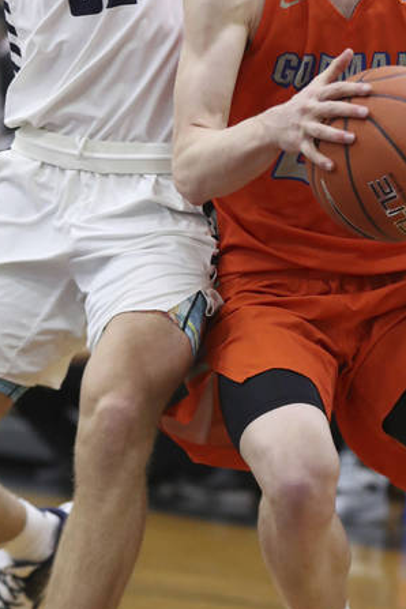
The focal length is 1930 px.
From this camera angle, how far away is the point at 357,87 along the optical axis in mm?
3304

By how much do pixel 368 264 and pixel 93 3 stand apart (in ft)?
2.52

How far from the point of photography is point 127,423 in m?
3.51

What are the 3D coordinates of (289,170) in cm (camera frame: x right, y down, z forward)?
(17, -26, 377)

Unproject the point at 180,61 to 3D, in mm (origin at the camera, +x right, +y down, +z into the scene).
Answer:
(-43, -457, 3625)

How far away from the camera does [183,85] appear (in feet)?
11.6

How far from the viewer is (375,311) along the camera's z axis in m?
3.74

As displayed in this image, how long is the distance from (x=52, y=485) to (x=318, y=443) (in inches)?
217

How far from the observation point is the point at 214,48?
3.55 metres

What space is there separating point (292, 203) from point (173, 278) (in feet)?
0.93

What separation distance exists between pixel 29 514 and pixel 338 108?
1539 millimetres

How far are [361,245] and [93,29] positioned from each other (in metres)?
0.69

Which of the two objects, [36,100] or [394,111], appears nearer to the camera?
[394,111]

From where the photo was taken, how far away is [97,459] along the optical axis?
3.52 m

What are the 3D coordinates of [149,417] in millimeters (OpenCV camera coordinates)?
(-98, 206, 3546)

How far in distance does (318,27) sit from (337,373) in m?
0.67

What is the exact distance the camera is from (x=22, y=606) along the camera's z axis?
176 inches

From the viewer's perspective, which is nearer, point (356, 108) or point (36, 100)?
point (356, 108)

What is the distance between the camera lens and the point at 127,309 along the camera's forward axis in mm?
3628

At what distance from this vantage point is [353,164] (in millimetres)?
3303
